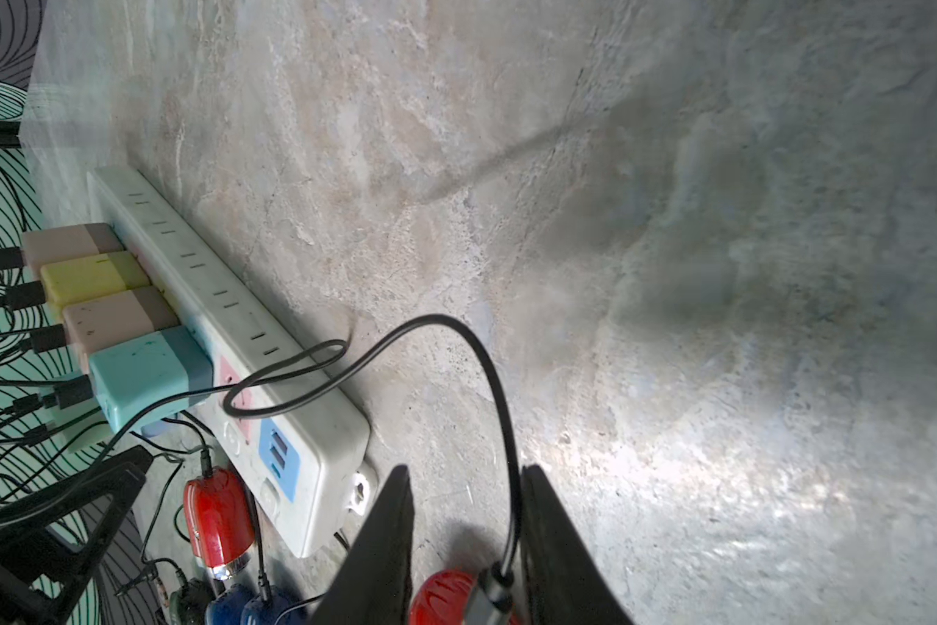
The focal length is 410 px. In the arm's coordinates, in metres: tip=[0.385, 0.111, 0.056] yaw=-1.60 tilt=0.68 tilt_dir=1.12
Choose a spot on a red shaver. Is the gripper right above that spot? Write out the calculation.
Red shaver: at (442, 598)
Spot straight below the gripper: (554, 391)
Gap right in the picture ~ -0.035 m
Gap up in the picture ~ -0.089 m
Picture right, in the arm's axes = (cos(yaw), sin(yaw)) = (cos(-1.60), sin(-1.60)) = (-0.029, -1.000)
Picture up, in the arm's axes = (-sin(yaw), cos(yaw)) = (1.000, -0.029)
Move = gap right * picture right + gap up * picture up = -0.035 * (-0.029, -1.000) + (-0.089) * (1.000, -0.029) = (-0.088, 0.038) m
Target = tip + move = (0.385, 0.111) + (-0.088, 0.038) = (0.297, 0.149) m
Length of the move = sqrt((-0.088)**2 + 0.038**2) = 0.096 m
Lined up (within 0.02 m)? 0.096 >= 0.02, so no
